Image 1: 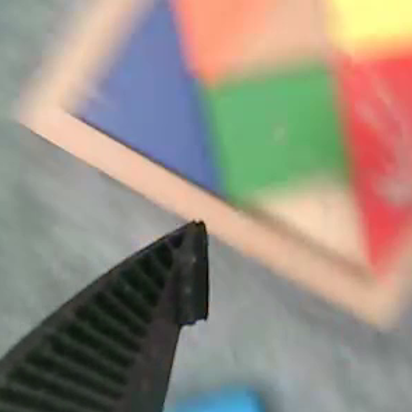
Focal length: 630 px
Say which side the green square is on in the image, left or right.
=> Right
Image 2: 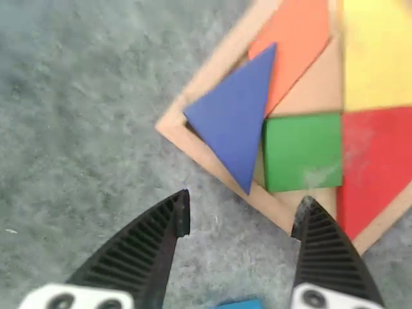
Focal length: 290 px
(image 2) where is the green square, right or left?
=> Right
